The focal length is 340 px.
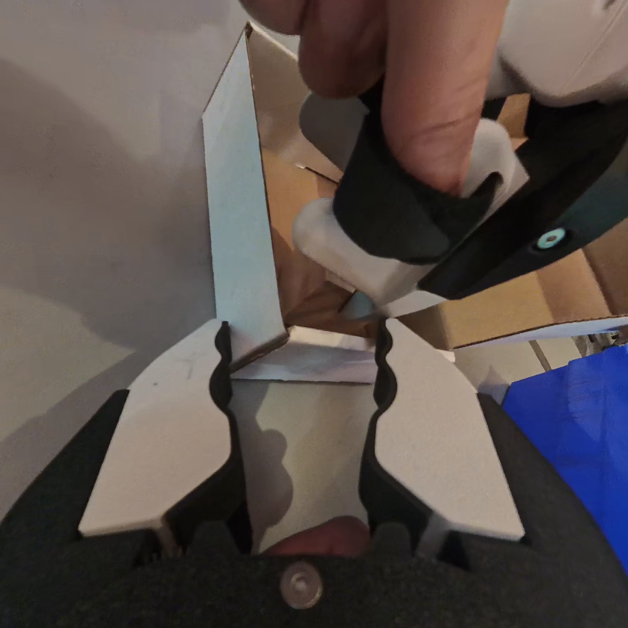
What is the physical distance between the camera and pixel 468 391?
9.0 cm

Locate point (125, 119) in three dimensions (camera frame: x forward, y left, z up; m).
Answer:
(0.170, 0.090, 0.090)

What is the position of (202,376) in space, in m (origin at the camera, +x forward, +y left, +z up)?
(0.093, 0.031, -0.018)

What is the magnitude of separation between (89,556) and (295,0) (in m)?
0.113

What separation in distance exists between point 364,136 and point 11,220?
0.407 feet

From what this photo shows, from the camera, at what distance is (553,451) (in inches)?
8.38

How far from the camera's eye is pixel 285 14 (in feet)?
0.267

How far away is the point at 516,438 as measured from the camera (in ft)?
0.249

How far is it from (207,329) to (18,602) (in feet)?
0.261

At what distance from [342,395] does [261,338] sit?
0.086m

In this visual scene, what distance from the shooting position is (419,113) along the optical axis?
0.074m

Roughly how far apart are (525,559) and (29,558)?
0.265 ft

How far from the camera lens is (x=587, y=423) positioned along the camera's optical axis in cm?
21.7

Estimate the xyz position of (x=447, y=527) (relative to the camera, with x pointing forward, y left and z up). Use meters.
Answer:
(0.057, -0.023, -0.038)

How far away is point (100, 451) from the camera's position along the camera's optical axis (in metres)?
0.069

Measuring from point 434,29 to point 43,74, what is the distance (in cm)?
16.8

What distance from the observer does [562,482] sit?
66 mm

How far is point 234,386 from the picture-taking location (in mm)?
149
